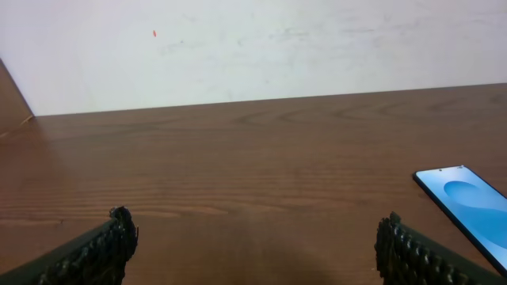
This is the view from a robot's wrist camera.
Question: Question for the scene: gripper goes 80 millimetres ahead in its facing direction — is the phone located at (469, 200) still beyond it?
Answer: yes

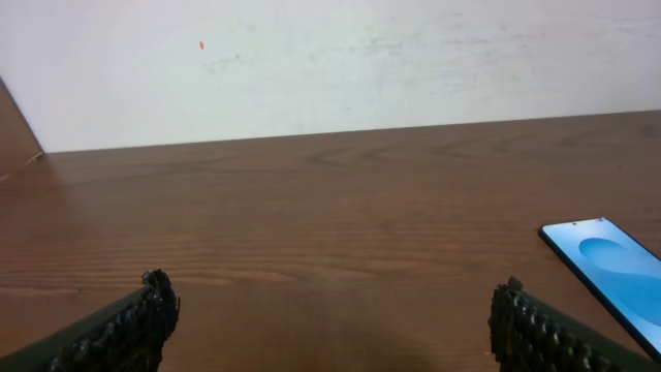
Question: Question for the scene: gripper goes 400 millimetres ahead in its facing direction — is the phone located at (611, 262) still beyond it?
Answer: no

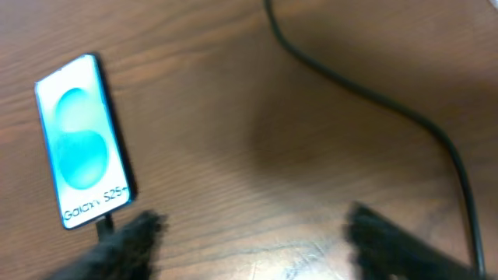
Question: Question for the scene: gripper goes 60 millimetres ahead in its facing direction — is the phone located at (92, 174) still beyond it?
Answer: yes

